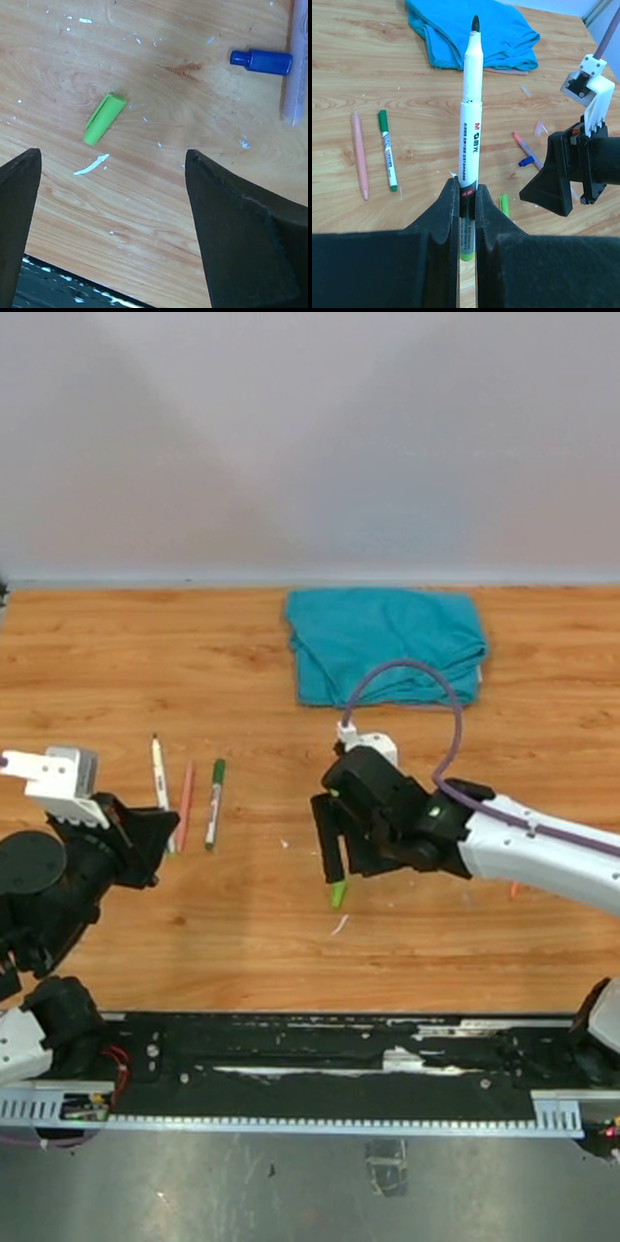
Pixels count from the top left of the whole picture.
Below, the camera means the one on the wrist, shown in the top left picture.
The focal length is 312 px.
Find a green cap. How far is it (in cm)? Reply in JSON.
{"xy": [103, 118], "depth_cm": 21.7}
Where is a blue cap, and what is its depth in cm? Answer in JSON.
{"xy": [261, 61], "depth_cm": 18.4}
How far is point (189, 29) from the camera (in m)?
0.197
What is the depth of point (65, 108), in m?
0.229
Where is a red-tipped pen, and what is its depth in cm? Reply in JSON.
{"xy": [300, 54], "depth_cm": 18.1}
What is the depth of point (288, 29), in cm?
18.7
